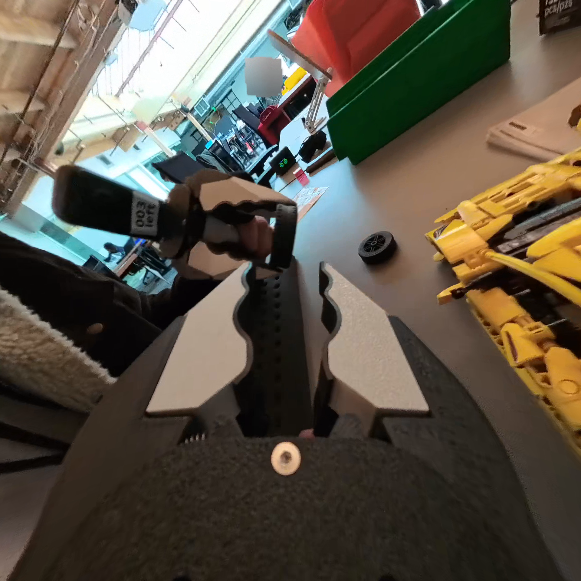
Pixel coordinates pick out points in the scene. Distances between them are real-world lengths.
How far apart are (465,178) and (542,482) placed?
287 mm

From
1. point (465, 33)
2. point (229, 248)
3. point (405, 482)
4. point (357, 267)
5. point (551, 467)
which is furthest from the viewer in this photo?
point (465, 33)

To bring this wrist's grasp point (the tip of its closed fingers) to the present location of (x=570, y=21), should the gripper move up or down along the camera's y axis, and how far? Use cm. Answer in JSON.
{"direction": "up", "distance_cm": 33.9}

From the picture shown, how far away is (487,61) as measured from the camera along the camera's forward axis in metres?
0.38

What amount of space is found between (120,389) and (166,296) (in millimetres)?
384

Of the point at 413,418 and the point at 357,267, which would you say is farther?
the point at 357,267

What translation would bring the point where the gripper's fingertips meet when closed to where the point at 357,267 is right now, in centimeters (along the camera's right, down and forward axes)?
(8.5, -1.3, 15.3)

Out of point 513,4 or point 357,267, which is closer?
point 357,267

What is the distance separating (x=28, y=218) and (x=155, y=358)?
7285 mm

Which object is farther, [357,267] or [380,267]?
[357,267]

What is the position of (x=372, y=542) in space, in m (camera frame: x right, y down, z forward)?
(0.013, 0.041, 0.040)

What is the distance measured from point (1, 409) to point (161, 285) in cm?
406.7

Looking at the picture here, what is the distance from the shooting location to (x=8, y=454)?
0.686ft

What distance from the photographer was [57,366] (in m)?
0.23

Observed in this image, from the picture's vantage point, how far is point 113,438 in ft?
0.19

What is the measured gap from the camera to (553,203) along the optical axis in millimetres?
165

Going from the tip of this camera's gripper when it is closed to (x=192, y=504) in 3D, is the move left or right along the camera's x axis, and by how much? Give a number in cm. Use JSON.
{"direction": "left", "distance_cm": 1.7}

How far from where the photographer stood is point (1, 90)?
3683mm

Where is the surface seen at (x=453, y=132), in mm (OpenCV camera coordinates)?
(236, -228, 353)

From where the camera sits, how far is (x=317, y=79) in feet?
3.09

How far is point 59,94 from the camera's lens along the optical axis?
4040 millimetres

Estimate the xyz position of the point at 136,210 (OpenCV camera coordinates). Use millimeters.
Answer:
(-144, -75, 227)

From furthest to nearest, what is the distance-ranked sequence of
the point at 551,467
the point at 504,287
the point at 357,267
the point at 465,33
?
the point at 465,33
the point at 357,267
the point at 504,287
the point at 551,467

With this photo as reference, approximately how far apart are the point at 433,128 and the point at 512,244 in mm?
350

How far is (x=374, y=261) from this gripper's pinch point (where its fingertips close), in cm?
16.6

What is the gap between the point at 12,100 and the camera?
12.510 ft

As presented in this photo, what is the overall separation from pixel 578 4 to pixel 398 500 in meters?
0.58
